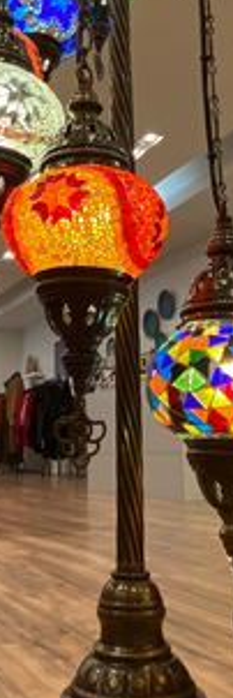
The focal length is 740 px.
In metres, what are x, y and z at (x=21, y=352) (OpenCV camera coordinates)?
(-1.72, 0.02, 13.68)

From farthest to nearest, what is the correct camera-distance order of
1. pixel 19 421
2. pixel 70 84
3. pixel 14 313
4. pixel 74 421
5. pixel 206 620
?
pixel 14 313
pixel 19 421
pixel 70 84
pixel 206 620
pixel 74 421

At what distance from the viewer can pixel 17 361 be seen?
13.7 meters

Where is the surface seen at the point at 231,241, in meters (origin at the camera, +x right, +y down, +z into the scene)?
(0.09, -0.08, 0.55)

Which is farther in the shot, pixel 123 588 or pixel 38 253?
pixel 123 588

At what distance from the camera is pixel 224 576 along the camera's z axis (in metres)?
2.46

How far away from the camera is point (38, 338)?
1305cm

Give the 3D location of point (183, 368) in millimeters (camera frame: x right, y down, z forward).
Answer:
(43, 11, 478)

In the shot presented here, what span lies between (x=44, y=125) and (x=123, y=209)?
184 millimetres

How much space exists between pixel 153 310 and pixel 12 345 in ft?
18.0

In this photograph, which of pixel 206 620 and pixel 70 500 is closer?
pixel 206 620

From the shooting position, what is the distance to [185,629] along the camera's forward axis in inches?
66.1

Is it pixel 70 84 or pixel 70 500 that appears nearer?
pixel 70 84

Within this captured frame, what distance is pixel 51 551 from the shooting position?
3.02m

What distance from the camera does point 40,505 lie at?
218 inches

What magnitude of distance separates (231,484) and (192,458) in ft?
0.12

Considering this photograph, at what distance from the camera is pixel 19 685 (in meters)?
1.27

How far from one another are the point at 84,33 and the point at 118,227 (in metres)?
0.17

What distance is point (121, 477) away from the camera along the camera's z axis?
2.13 ft

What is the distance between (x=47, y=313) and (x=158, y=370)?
0.35 ft

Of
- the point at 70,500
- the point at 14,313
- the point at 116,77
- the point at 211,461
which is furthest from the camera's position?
the point at 14,313

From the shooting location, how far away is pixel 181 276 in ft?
27.1

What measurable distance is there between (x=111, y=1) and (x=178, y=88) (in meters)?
4.07
